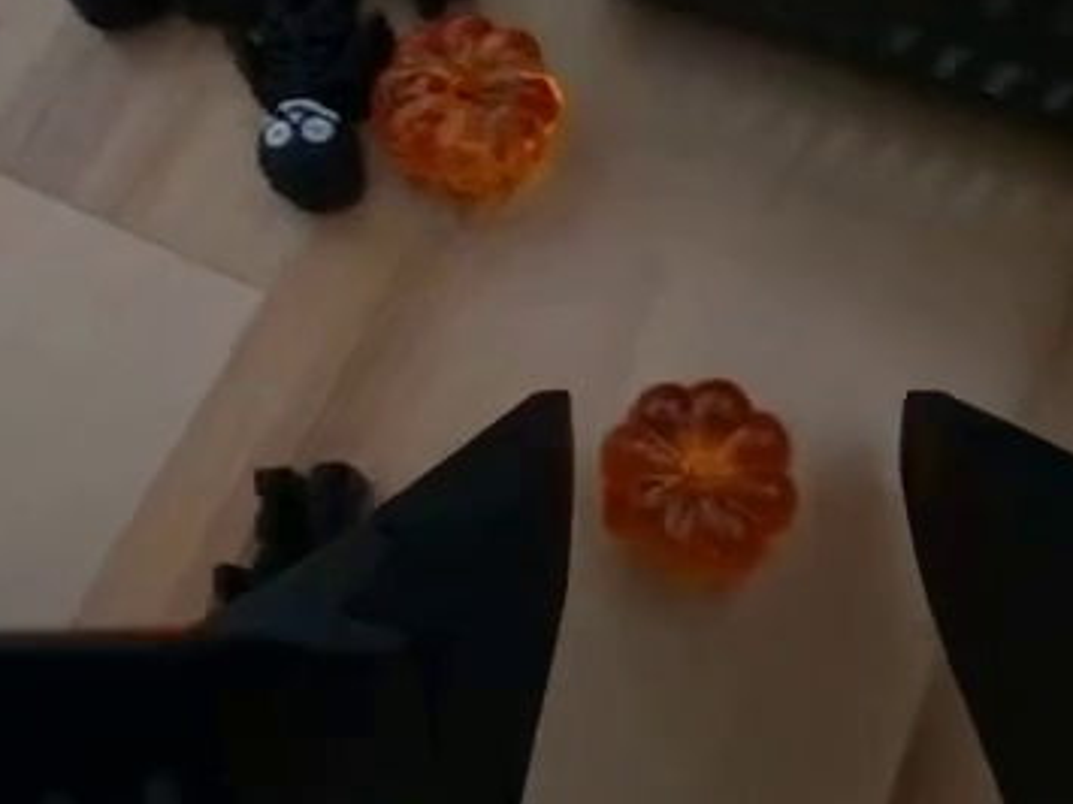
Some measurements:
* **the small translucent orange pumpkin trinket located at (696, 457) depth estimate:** 113 millimetres
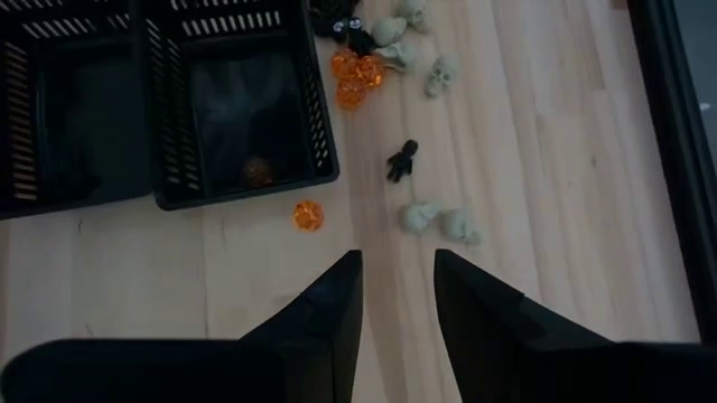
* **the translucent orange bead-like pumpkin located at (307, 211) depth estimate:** 270 millimetres
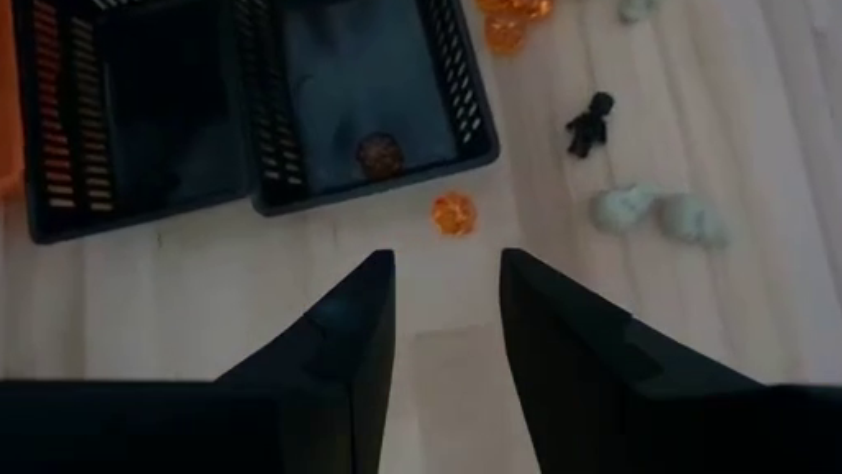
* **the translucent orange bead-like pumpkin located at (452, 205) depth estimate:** 274 millimetres
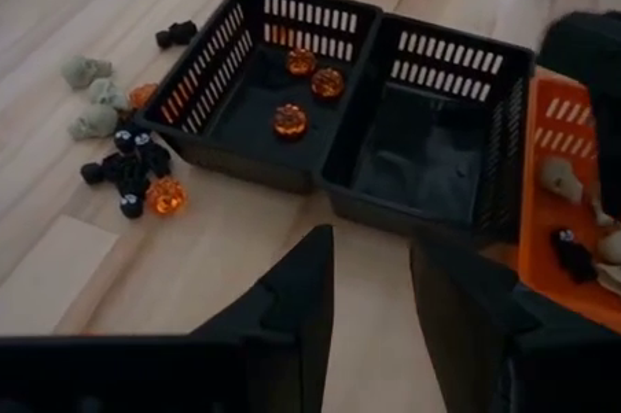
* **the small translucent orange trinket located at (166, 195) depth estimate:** 278 millimetres
